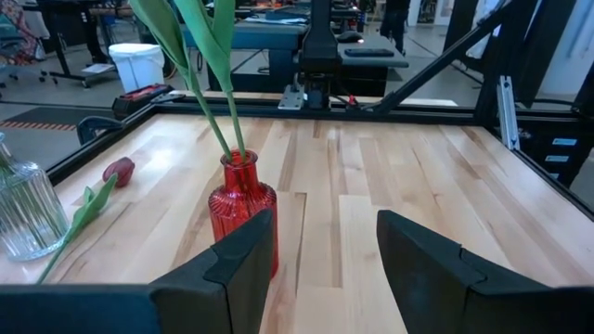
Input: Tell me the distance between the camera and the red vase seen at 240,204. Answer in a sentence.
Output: Seen from the camera, the red vase seen at 240,204 lies at a depth of 0.251m.
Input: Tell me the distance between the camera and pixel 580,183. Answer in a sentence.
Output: Seen from the camera, pixel 580,183 lies at a depth of 0.687m.
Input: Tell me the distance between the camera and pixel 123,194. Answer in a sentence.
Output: Seen from the camera, pixel 123,194 lies at a depth of 0.412m.
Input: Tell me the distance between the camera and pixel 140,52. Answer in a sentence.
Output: Seen from the camera, pixel 140,52 lies at a depth of 2.790m.
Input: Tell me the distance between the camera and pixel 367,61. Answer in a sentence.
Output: Seen from the camera, pixel 367,61 lies at a depth of 0.959m.
